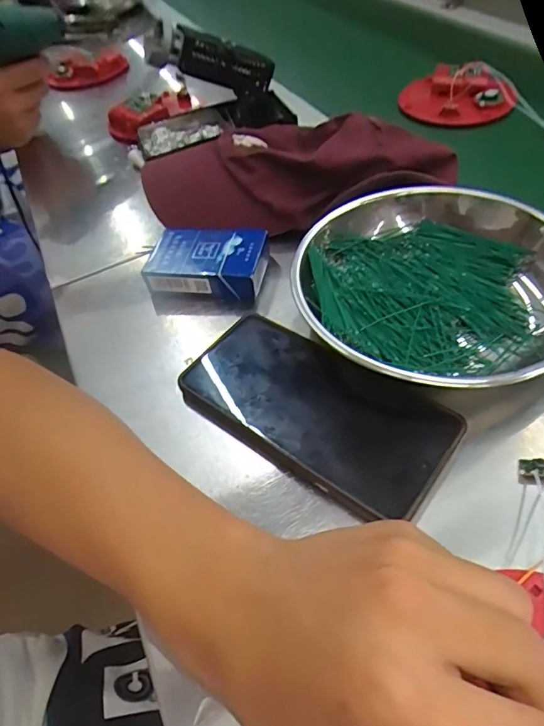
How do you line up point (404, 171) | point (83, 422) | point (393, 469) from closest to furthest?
point (393, 469) < point (83, 422) < point (404, 171)

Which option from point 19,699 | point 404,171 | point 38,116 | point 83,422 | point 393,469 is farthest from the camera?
point 38,116

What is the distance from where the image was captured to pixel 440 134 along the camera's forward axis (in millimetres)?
555

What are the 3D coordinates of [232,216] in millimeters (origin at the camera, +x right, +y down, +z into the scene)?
(-35, -130, 414)

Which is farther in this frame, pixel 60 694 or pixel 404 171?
pixel 404 171

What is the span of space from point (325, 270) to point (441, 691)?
0.848ft

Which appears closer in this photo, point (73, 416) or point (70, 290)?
point (73, 416)

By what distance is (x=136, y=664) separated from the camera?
1.058ft

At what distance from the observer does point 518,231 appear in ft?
1.011

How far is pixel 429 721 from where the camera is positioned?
12.3cm

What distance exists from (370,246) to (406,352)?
0.369ft

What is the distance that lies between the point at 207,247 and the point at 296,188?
0.090 metres

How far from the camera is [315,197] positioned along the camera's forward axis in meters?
0.385

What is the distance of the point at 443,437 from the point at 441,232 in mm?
186

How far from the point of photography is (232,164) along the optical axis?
39.5cm

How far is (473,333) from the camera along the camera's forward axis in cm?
30.5

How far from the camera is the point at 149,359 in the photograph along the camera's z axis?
464 mm

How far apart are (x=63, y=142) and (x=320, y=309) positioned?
1.998 feet

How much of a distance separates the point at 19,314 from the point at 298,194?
536 mm

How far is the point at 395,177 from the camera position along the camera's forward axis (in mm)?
375

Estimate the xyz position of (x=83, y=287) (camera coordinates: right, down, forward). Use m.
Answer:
(-0.166, -0.067, 0.410)

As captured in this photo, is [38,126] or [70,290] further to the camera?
[38,126]

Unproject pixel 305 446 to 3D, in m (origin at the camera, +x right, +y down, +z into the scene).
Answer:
(0.019, 0.046, 0.258)
